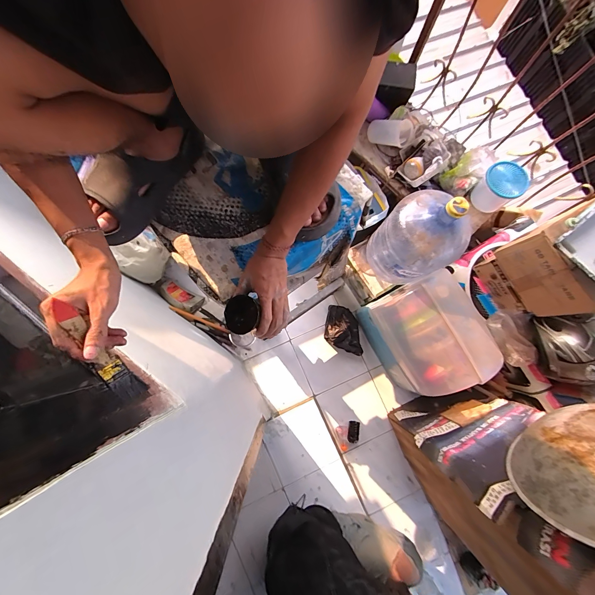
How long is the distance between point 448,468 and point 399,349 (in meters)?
0.454

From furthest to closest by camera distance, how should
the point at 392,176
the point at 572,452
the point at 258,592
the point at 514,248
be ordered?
the point at 258,592 > the point at 392,176 > the point at 514,248 > the point at 572,452

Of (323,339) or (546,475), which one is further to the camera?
(323,339)

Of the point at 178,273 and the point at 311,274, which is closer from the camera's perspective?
the point at 311,274

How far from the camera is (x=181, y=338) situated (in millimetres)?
1043

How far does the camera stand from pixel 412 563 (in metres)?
0.999

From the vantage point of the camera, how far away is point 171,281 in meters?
1.428

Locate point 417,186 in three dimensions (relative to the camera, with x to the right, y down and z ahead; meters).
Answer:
(0.460, -0.428, 1.132)

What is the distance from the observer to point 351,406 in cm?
144.2

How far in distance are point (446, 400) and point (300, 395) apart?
662 mm

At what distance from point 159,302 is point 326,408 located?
3.023 feet

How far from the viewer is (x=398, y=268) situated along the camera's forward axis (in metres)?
1.058

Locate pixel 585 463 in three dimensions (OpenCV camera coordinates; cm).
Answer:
(46.6, 26.9, 47.6)

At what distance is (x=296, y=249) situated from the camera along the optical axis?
1.728 feet

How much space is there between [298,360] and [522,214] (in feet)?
3.896

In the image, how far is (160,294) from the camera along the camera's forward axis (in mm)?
1412

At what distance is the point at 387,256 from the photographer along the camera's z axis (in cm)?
106.7

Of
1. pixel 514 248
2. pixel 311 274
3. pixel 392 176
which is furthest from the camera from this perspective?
pixel 392 176

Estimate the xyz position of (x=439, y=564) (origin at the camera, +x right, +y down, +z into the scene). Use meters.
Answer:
(0.636, 1.194, 1.314)

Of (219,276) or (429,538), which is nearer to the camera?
(219,276)

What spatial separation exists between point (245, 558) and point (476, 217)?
5.764 ft

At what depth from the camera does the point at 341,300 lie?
1503 millimetres

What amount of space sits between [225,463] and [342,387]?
893 millimetres
